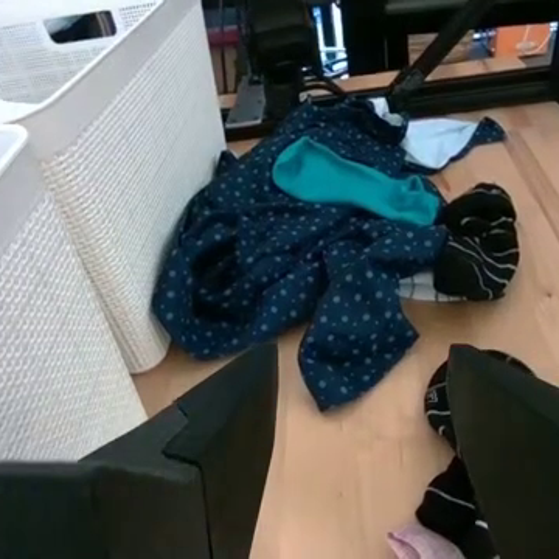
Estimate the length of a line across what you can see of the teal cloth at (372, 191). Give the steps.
Real size ≈ 18.8 cm
Edge pixels: (277, 159), (436, 214)
Size in the image = √((436 − 277)² + (214 − 159)²) = 168 px
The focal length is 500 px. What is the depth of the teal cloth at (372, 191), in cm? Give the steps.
Depth = focal length × real size / size in the image = 500 × 18.8 / 168 = 56.0 cm
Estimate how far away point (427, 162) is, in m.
0.613
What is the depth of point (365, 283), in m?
0.426
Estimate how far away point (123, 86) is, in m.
0.358
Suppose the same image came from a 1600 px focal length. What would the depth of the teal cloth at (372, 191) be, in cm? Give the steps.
Depth = focal length × real size / size in the image = 1600 × 18.8 / 168 = 179.0 cm
